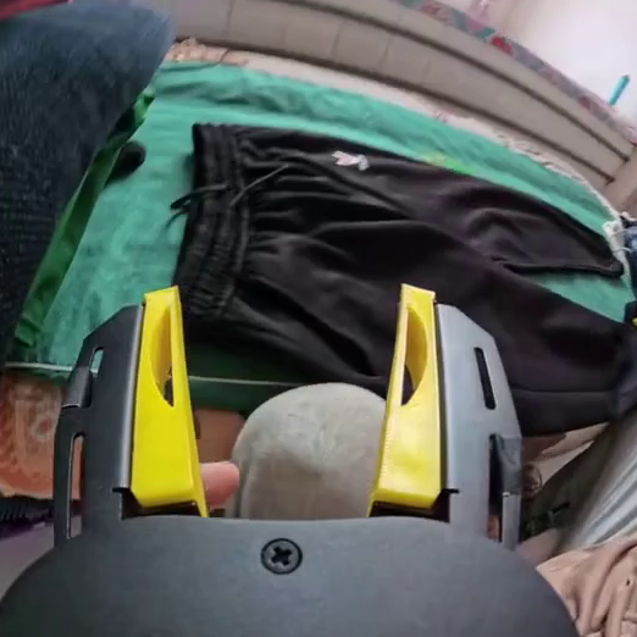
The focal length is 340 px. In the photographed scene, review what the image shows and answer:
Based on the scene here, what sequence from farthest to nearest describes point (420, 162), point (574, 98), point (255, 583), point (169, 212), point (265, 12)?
point (574, 98), point (265, 12), point (420, 162), point (169, 212), point (255, 583)

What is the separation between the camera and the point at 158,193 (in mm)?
476

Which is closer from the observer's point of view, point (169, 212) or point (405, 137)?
point (169, 212)

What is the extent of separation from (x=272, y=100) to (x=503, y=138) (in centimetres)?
103.1

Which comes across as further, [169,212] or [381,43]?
[381,43]

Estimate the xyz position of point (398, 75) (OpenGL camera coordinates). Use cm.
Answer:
(46.0, 130.5, -156.3)

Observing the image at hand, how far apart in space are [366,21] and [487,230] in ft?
4.62

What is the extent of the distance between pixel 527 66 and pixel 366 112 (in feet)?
5.40

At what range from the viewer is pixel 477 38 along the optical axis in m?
1.39

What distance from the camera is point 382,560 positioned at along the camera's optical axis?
49 millimetres

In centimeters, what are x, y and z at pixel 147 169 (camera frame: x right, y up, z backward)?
(-28.8, 25.1, -50.2)

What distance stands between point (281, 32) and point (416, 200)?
135.3cm

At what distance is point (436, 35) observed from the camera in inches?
54.40

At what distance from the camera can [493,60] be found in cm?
150.7

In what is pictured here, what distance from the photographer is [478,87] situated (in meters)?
1.66

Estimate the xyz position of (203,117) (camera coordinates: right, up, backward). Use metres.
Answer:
(-0.249, 0.440, -0.650)

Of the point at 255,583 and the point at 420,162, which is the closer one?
the point at 255,583

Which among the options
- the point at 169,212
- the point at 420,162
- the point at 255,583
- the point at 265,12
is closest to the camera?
the point at 255,583

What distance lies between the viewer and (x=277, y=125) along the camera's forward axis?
28.41 inches

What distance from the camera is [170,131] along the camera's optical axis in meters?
0.59

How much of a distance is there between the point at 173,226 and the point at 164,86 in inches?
20.21

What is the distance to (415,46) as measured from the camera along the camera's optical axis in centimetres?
143.0

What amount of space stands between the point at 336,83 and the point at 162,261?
0.99 metres
